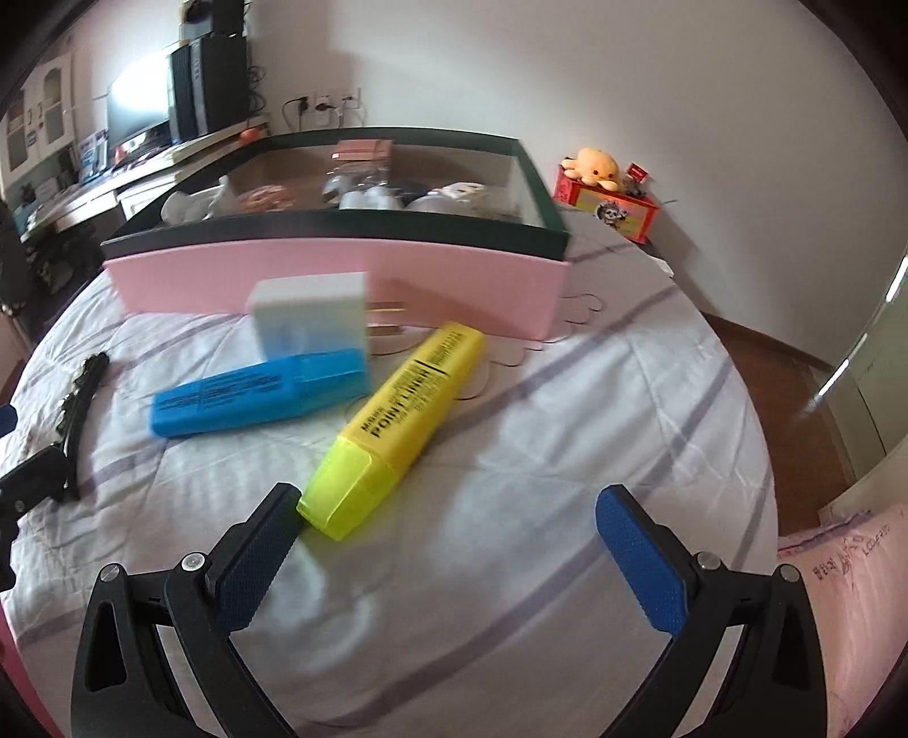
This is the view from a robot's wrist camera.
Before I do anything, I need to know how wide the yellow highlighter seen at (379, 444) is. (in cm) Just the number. 2.4
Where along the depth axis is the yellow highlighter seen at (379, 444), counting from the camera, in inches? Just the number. 4.3
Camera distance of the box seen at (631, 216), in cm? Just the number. 93.3
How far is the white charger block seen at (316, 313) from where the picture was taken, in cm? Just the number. 12.7
